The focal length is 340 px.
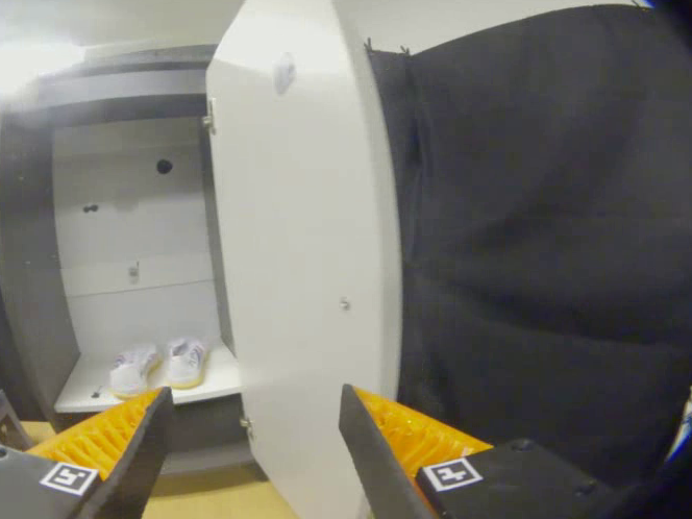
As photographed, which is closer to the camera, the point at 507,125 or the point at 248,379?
the point at 248,379

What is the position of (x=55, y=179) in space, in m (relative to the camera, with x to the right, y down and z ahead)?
(-0.613, -0.206, 0.523)

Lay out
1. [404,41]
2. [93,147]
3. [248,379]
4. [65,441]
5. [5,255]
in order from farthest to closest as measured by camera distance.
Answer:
[404,41], [93,147], [248,379], [5,255], [65,441]

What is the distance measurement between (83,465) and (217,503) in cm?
67.0

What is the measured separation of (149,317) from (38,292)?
0.29m

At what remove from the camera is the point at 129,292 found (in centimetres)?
63.3

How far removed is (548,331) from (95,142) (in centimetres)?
126.5

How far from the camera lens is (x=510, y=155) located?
0.84 m

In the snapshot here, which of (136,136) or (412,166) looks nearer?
(136,136)

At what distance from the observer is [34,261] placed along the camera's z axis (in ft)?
1.29

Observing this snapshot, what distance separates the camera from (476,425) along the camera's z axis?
96.7 cm

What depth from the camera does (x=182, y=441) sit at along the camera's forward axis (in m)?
0.55

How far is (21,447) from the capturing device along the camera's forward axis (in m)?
0.40

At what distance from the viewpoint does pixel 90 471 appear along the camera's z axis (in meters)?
0.05

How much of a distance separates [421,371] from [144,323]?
0.92 meters

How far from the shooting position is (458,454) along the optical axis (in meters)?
0.09

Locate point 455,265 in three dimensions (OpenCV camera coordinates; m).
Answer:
(0.342, 0.020, 1.020)

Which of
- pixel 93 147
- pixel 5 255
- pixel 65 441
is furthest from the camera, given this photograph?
pixel 93 147

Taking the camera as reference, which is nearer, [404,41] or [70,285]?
[70,285]

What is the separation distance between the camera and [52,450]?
0.06 m

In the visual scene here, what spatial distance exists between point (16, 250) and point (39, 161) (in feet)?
0.83

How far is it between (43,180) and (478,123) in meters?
1.11

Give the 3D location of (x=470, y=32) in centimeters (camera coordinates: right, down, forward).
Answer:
(46.5, -80.7, 80.6)
